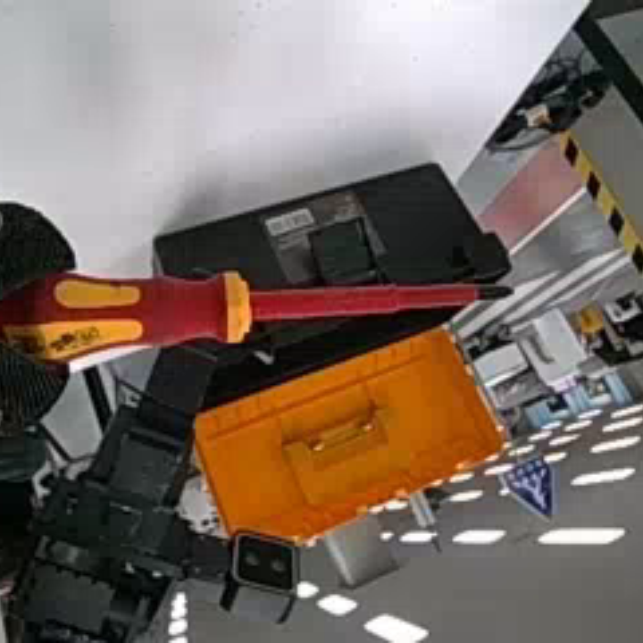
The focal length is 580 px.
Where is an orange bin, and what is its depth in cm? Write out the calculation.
Position in the image: (322, 448)
Edges: (211, 491), (481, 394)
Apparent size = sqrt((481 - 211)^2 + (491 - 394)^2) = 287 px
Physical size: about 35.9 cm
Distance = focal length * physical size / apparent size = 580 * 35.9 / 287 = 72.6 cm
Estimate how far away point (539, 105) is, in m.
2.192
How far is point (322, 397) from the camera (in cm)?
74.2
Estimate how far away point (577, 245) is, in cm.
506.9
